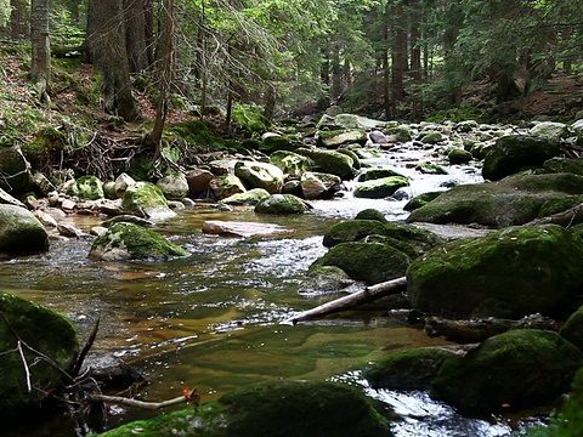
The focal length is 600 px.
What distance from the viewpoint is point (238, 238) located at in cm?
946

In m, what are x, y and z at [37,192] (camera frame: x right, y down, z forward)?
(-4.94, -0.51, 11.96)

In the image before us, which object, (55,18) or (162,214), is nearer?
(162,214)

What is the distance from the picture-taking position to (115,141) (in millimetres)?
14296

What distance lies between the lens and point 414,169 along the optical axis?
55.3 feet

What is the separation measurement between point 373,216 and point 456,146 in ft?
37.3

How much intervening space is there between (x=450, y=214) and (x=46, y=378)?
24.3 feet

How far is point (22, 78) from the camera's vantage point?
14668 millimetres

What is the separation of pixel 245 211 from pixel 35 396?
9.03 m

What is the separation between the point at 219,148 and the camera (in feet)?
57.3

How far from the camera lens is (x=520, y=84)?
98.0ft

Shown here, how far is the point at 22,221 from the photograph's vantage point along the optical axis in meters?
8.23

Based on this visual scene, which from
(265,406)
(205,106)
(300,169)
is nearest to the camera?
(265,406)

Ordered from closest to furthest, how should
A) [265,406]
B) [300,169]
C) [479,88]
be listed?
[265,406], [300,169], [479,88]

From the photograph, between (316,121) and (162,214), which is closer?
(162,214)

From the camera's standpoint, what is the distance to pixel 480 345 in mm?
3767

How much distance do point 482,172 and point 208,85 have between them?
25.3ft

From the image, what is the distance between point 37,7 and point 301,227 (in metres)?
8.36

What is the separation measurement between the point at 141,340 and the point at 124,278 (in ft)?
7.37

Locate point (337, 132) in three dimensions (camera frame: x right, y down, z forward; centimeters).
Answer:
(174, -327, 2273)

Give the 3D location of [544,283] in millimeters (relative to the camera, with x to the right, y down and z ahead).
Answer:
(2147, 552, 4944)

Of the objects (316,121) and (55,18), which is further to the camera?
(316,121)

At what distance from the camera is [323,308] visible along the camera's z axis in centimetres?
536
